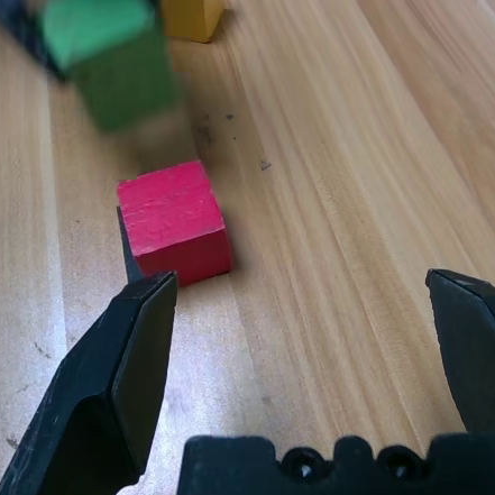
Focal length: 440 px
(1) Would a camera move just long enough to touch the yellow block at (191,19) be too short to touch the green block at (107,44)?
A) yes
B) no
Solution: B
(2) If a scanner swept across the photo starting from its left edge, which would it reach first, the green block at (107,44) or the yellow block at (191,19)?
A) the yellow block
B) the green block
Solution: B
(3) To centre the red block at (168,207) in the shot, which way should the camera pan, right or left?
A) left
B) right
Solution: A
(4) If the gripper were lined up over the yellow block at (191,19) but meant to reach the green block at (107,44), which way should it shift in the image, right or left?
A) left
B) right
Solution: A
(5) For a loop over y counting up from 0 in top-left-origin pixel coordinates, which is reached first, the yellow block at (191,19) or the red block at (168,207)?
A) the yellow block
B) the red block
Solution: A
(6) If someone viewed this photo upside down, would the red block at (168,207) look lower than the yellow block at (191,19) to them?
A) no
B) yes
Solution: A
